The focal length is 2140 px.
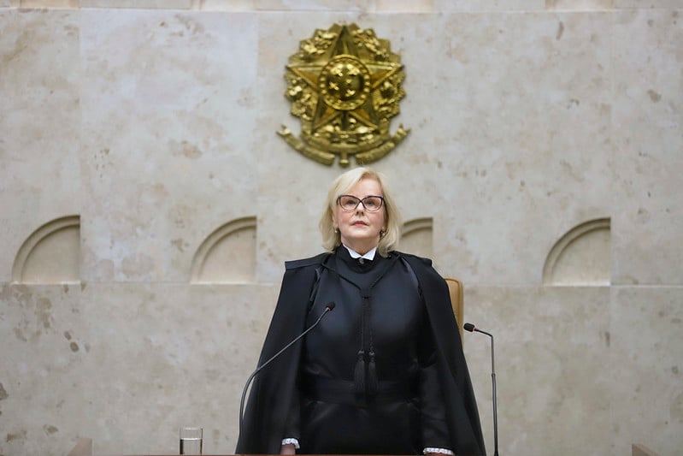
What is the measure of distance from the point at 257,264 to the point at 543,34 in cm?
172

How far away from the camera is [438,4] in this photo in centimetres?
1003

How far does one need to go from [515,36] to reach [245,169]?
1409 millimetres

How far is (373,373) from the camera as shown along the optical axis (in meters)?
6.64

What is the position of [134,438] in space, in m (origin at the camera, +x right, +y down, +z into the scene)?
(-0.98, 1.00, 10.11)

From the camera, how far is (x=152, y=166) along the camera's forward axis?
10.1 metres

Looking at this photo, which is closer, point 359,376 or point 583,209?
point 359,376

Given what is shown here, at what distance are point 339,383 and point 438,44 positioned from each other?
11.6 ft

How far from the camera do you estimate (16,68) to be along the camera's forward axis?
1002cm

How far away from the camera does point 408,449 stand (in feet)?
22.2

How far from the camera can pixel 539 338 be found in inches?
395

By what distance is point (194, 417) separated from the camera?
1010cm

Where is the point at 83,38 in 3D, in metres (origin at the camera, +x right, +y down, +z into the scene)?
(-1.21, -0.89, 10.02)

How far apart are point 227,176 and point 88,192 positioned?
0.66 meters

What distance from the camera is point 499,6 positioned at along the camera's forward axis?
999 centimetres

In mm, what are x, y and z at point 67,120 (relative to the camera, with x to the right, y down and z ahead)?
(-1292, -507, 10055)

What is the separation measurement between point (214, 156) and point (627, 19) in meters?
2.03

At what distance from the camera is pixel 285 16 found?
10.0 meters

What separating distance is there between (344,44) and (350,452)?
11.8ft

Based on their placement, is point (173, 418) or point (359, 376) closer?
point (359, 376)
